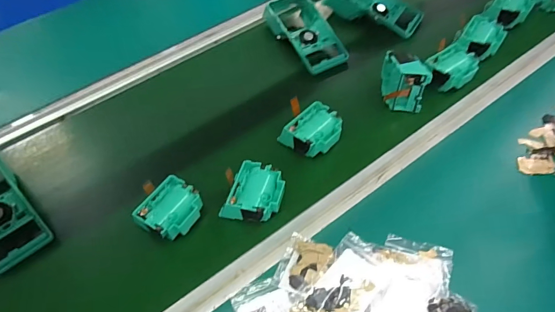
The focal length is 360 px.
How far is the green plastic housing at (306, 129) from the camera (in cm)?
54.0
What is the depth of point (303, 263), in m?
0.44
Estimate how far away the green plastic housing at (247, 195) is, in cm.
48.7
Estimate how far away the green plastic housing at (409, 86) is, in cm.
56.9
